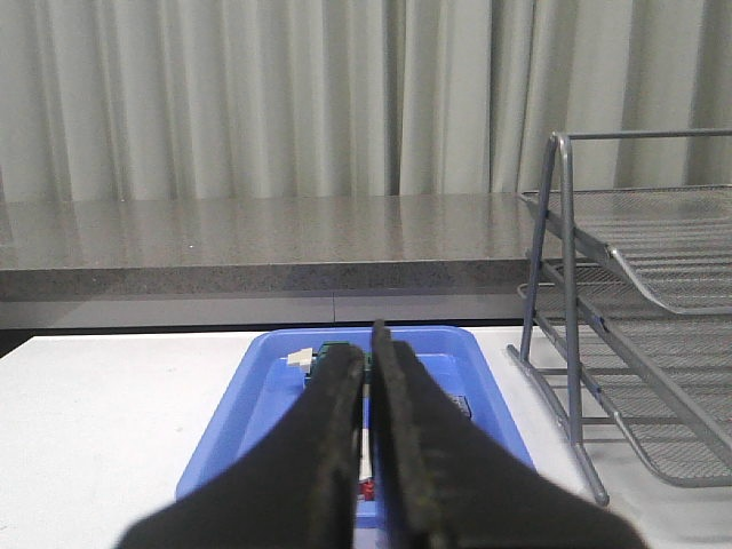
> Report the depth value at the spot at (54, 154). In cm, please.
129.8
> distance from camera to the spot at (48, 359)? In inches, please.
27.3
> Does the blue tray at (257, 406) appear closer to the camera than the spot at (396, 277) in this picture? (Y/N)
Y
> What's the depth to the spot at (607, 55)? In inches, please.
47.5
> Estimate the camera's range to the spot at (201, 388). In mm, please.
612
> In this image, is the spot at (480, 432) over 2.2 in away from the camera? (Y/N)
Y
